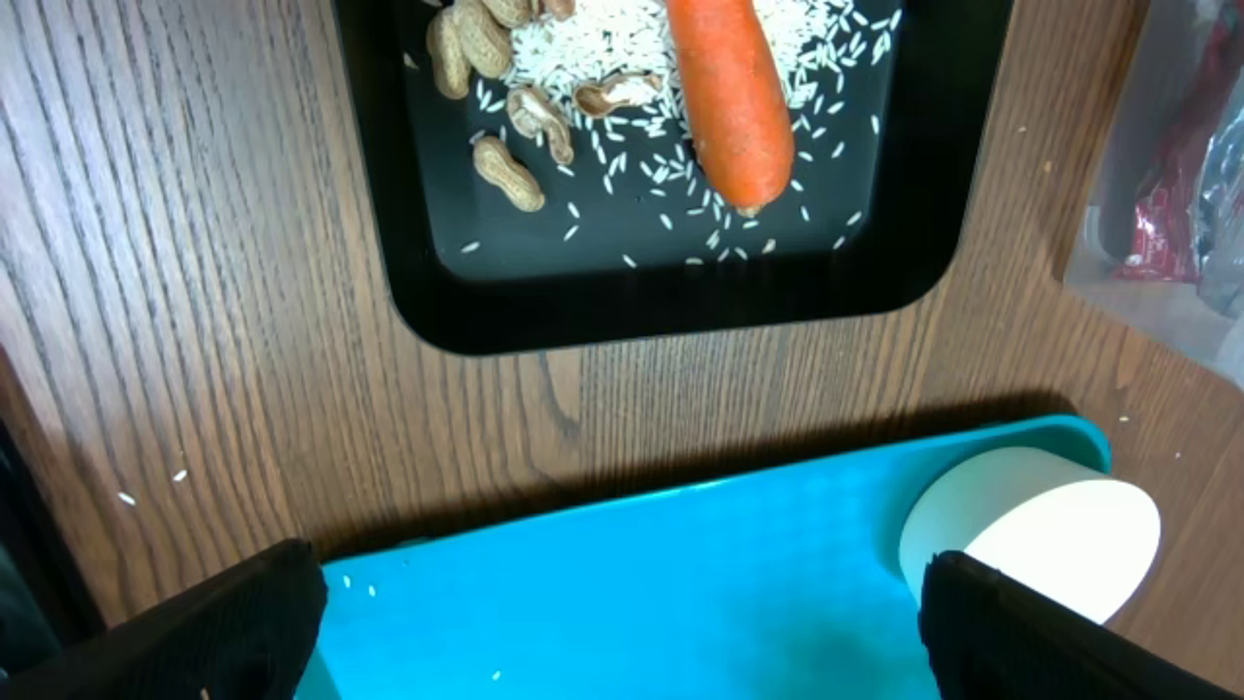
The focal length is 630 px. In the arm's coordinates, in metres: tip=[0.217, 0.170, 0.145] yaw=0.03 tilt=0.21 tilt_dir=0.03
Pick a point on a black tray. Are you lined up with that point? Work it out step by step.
Black tray: pixel (541, 292)
Spot straight below the gripper: (534, 264)
Error right in the image ≈ 0.002 m
Error up in the image ≈ -0.009 m
Image right, in the arm's axes = (cos(yaw), sin(yaw)) = (cos(0.03), sin(0.03)) = (1.000, 0.030)
Image up, in the arm's axes = (-sin(yaw), cos(yaw)) = (-0.030, 1.000)
Move = error right × image right + error up × image up = 0.002 × (1.000, 0.030) + (-0.009) × (-0.030, 1.000) = (0.002, -0.009) m
New position = tip + move = (0.217, 0.170) + (0.002, -0.009) = (0.219, 0.161) m
Distance to move = √(0.002² + (-0.009)²) = 0.009 m
Lined up (within 0.02 m)? 0.009 < 0.02, so yes
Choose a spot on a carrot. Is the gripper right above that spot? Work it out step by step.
Carrot: pixel (731, 84)
Spot straight below the gripper: (534, 264)
Error right in the image ≈ 0.059 m
Error up in the image ≈ 0.062 m
Image right, in the arm's axes = (cos(yaw), sin(yaw)) = (cos(0.03), sin(0.03)) = (1.000, 0.030)
Image up, in the arm's axes = (-sin(yaw), cos(yaw)) = (-0.030, 1.000)
Move = error right × image right + error up × image up = 0.059 × (1.000, 0.030) + 0.062 × (-0.030, 1.000) = (0.057, 0.064) m
New position = tip + move = (0.217, 0.170) + (0.057, 0.064) = (0.274, 0.234) m
Distance to move = √(0.057² + 0.064²) = 0.086 m
Lined up (within 0.02 m)? 0.086 ≥ 0.02, so no
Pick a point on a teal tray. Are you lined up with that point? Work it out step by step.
Teal tray: pixel (714, 590)
Spot straight below the gripper: (534, 264)
Error right in the image ≈ 0.082 m
Error up in the image ≈ -0.179 m
Image right, in the arm's axes = (cos(yaw), sin(yaw)) = (cos(0.03), sin(0.03)) = (1.000, 0.030)
Image up, in the arm's axes = (-sin(yaw), cos(yaw)) = (-0.030, 1.000)
Move = error right × image right + error up × image up = 0.082 × (1.000, 0.030) + (-0.179) × (-0.030, 1.000) = (0.087, -0.177) m
New position = tip + move = (0.217, 0.170) + (0.087, -0.177) = (0.304, -0.007) m
Distance to move = √(0.087² + (-0.177)²) = 0.197 m
Lined up (within 0.02 m)? 0.197 ≥ 0.02, so no
